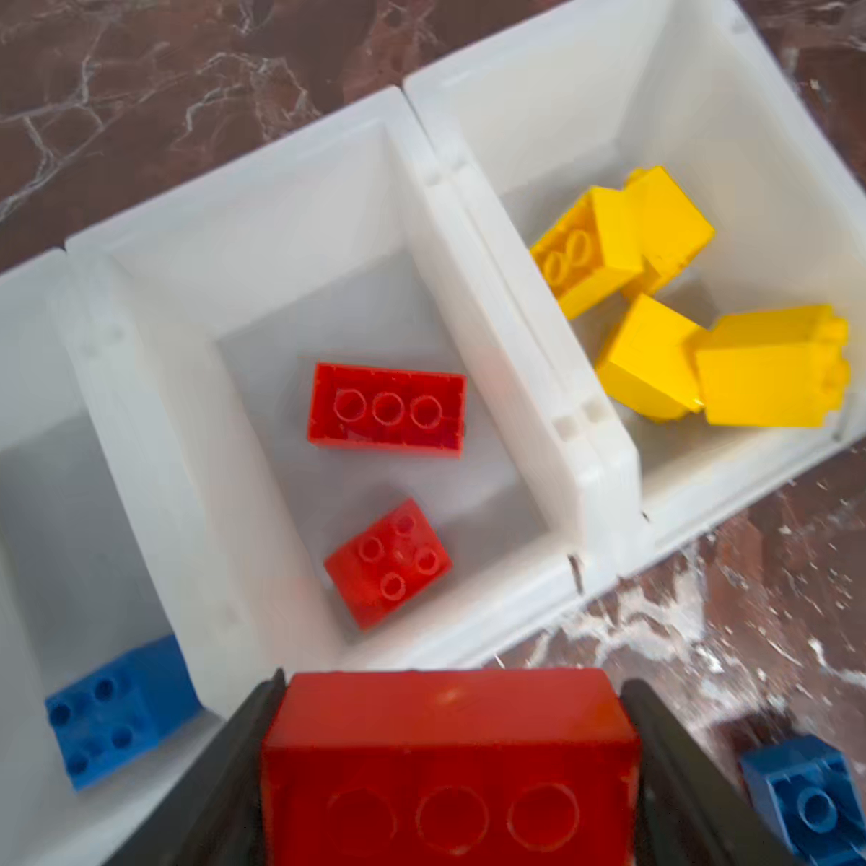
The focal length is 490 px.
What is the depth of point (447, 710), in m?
0.085
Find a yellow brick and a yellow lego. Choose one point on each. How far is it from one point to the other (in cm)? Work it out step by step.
Yellow brick: pixel (648, 380), depth ≈ 19.7 cm
Yellow lego: pixel (768, 359), depth ≈ 17.4 cm
Gap across the image ≈ 3.5 cm
Depth gap = 19.7 - 17.4 = 2.3 cm
Straight-line distance = √(gap across the image² + depth gap²) = √(3.5² + 2.3²) = 4.2 cm
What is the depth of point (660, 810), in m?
0.075
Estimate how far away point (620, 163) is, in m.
0.248
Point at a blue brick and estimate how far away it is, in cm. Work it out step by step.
Pixel: (123, 708)
Edges: (100, 669), (146, 751)
Apparent size = √((146 - 100)² + (751 - 669)²) = 94 px
True size ≈ 3.1 cm
Distance = focal length · true size / apparent size = 490 · 3.1 / 94 = 16.2 cm
